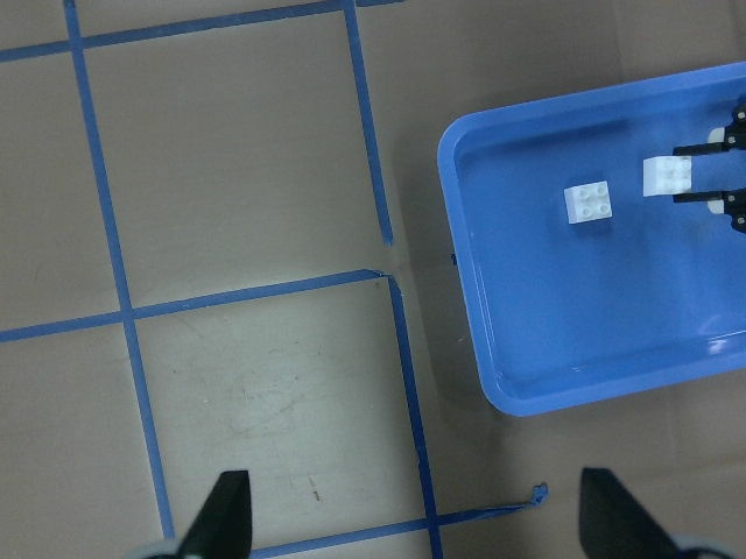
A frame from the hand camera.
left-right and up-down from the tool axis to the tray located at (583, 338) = right 17.8 centimeters / down 3.4 centimeters
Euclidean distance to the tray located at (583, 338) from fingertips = 38.7 centimeters
